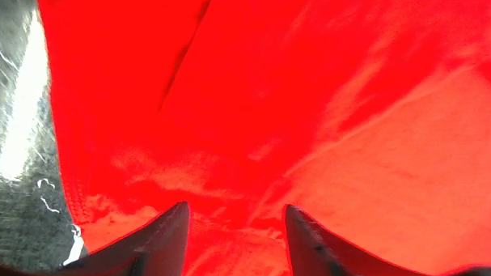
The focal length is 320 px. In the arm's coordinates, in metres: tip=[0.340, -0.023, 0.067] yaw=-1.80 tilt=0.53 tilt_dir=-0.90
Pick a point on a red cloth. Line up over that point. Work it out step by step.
Red cloth: pixel (335, 94)
Spot straight below the gripper: (208, 164)
Gap right in the picture ~ 0.085 m
Gap up in the picture ~ 0.038 m
Picture right, in the arm's axes = (cos(yaw), sin(yaw)) = (cos(-1.80), sin(-1.80)) = (-0.227, -0.974)
Picture up, in the arm's axes = (-sin(yaw), cos(yaw)) = (0.974, -0.227)
Move = gap right * picture right + gap up * picture up = 0.085 * (-0.227, -0.974) + 0.038 * (0.974, -0.227) = (0.018, -0.091) m
Goal = tip + move = (0.340, -0.023) + (0.018, -0.091) = (0.358, -0.114) m
Length of the move = sqrt(0.018**2 + (-0.091)**2) = 0.093 m
Already lined up (within 0.02 m)? 0.093 >= 0.02, so no
